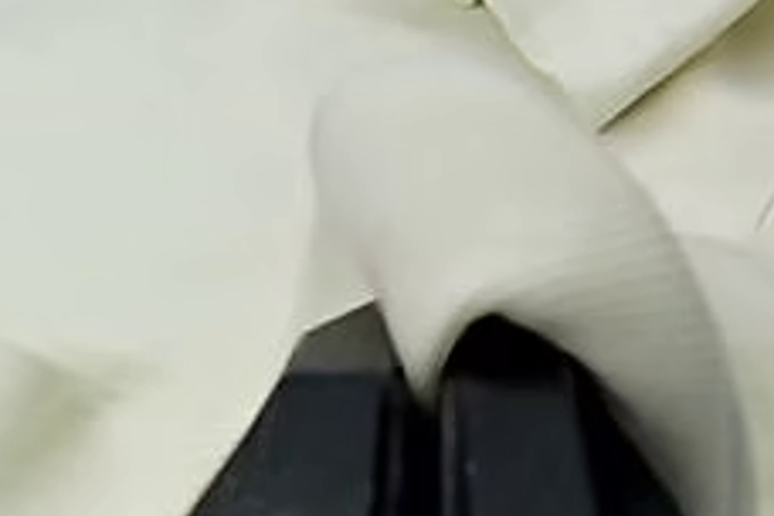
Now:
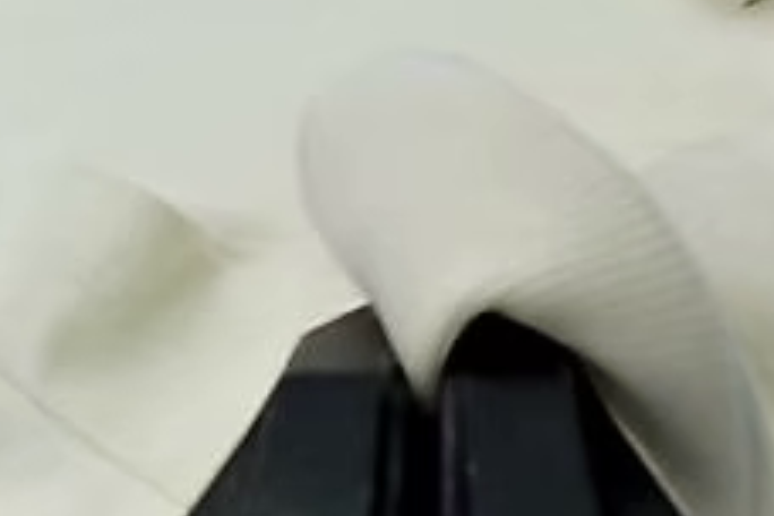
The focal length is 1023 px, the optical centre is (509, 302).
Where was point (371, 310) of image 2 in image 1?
on the gripper
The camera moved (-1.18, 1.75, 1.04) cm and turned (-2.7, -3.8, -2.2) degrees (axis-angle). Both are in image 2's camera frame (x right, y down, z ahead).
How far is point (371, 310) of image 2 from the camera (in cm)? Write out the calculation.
Match in image 1: it moves with the camera, so can't triangulate
Estimated depth ~ 8.6 cm
